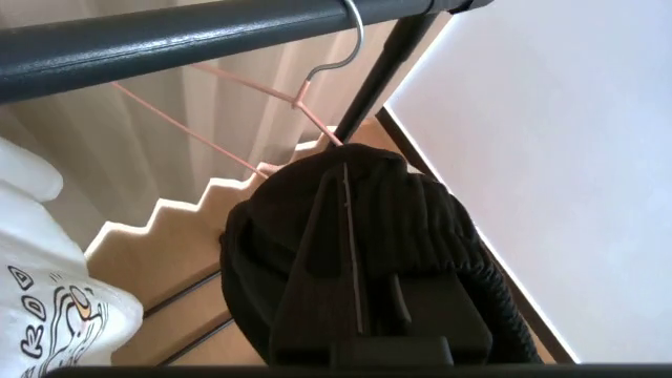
**How far is pixel <29, 21> from where the picture was taken (meters)?**
0.463

**Compute the depth of pixel <176, 326> in camera coordinates. (Unit: meters)**
1.113

**Guess how far pixel <130, 249> is from the lens. (Unit: meters)**
1.164

**Camera-to-pixel <153, 166> range (meters)?**
1.006

**Out of pixel <98, 353> and pixel <611, 274>, which one is the farther away?**
pixel <611, 274>

